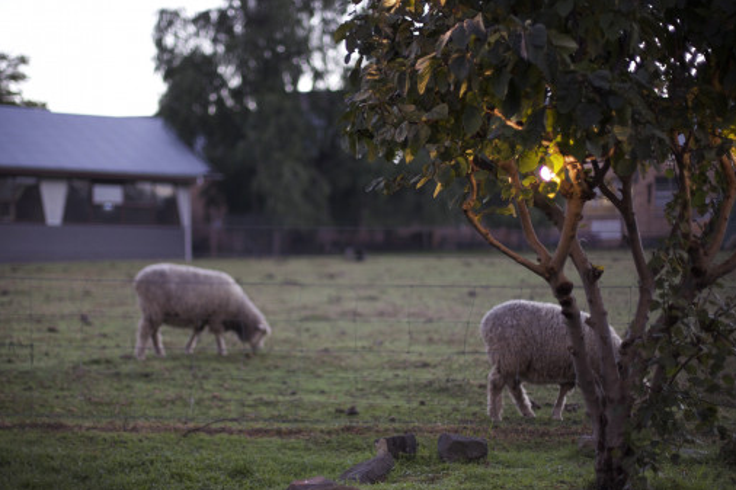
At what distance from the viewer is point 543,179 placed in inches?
175

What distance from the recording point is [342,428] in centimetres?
736

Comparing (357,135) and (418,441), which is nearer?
(357,135)

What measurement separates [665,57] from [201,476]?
14.4 feet

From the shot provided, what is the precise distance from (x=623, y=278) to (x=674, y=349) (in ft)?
16.6

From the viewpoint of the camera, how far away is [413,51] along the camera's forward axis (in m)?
3.96

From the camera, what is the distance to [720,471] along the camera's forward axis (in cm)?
560

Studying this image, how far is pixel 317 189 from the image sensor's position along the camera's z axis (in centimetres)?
3299

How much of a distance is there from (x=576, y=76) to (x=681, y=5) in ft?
2.58

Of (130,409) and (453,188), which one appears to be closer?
(453,188)

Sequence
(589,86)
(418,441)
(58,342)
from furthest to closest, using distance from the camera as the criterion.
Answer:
1. (58,342)
2. (418,441)
3. (589,86)

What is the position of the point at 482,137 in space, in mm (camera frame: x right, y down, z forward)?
(681, -642, 4597)

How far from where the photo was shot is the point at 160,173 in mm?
28689

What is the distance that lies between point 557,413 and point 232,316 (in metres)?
6.28

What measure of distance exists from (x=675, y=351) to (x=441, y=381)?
494 cm

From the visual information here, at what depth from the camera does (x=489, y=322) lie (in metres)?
8.37

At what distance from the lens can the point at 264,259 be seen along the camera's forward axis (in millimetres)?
29058

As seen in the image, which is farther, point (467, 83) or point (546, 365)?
point (546, 365)

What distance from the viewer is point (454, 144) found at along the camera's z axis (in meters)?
4.48

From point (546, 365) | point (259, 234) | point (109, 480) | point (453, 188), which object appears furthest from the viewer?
point (259, 234)

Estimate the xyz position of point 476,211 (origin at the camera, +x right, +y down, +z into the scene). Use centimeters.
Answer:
(75, -23, 533)

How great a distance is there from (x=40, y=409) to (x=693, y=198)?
263 inches

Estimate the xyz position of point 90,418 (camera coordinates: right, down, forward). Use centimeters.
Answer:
(-281, 175, 774)
